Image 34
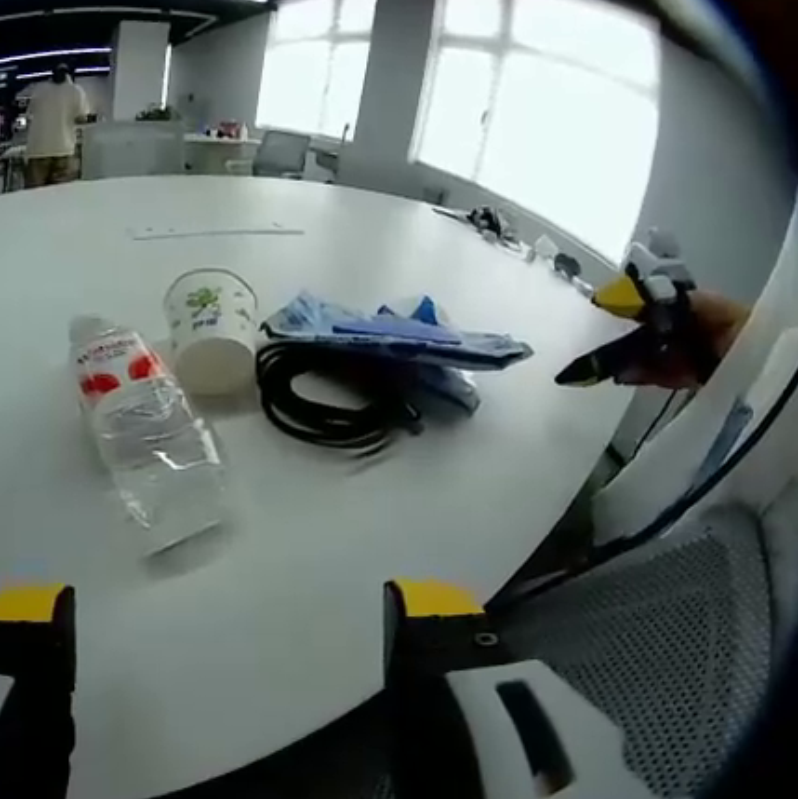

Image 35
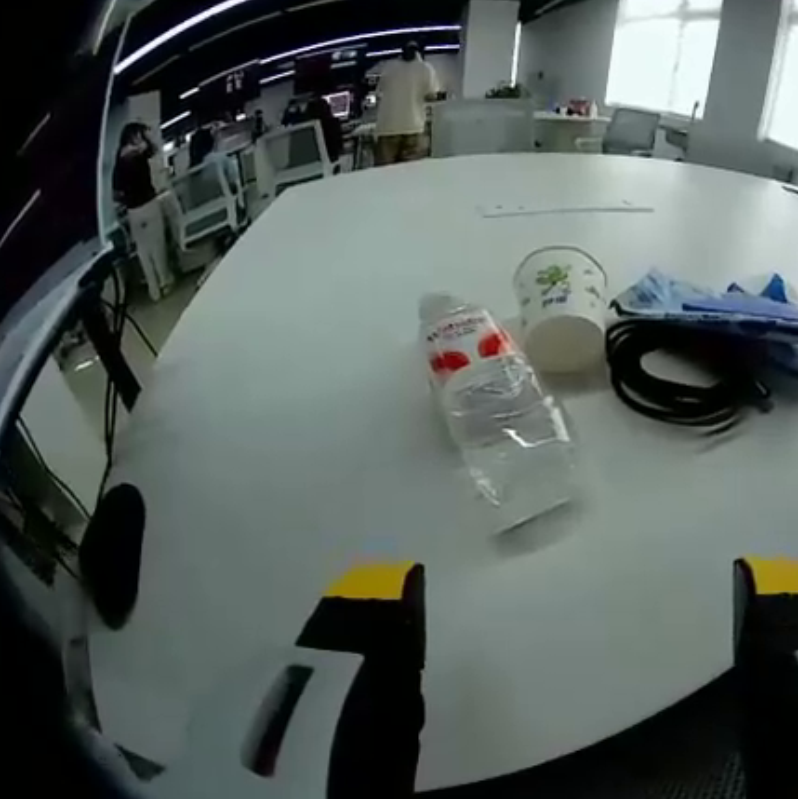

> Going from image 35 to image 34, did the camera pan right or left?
Right
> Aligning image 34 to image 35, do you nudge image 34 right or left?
Right
